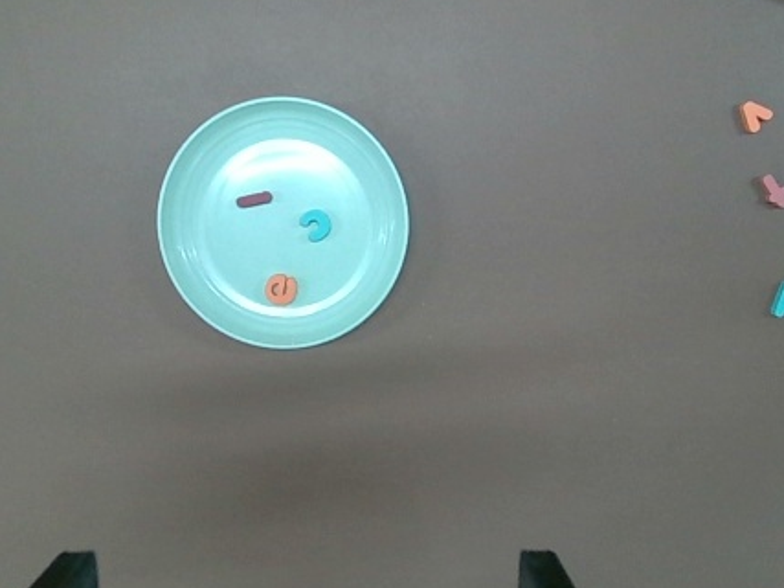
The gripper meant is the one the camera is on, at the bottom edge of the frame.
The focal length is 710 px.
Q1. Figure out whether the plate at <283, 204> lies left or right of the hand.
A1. left

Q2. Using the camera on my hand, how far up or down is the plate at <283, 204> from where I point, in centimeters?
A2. up 10.0

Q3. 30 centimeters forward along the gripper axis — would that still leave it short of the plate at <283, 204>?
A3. Yes

